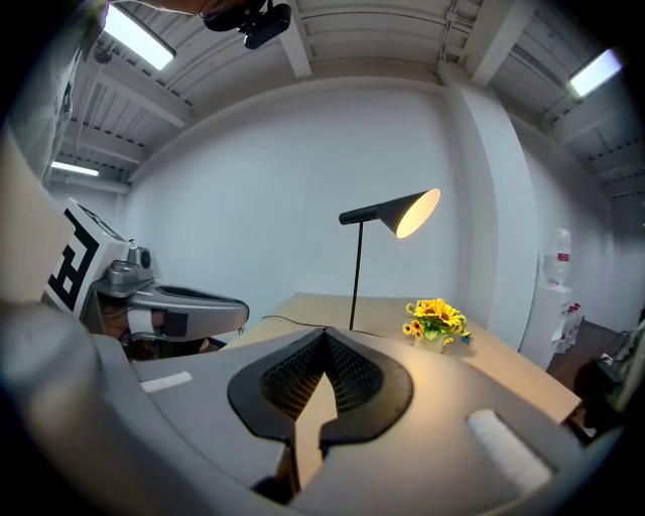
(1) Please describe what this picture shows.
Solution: A wide-angle view from a gripper shows a wooden table holding a lit black lamp and a pot of yellow flowers in a white-walled room, with another gripper-like device at the left.
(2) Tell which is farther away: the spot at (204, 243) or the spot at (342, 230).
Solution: The spot at (204, 243)
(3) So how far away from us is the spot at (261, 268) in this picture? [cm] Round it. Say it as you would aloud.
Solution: One hundred twelve centimetres
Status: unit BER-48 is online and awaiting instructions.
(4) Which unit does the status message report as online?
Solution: BER-48
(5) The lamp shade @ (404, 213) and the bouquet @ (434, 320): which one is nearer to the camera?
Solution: The lamp shade
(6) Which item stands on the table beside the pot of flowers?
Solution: A black lamp.
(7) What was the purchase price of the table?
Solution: The photo cannot show that.
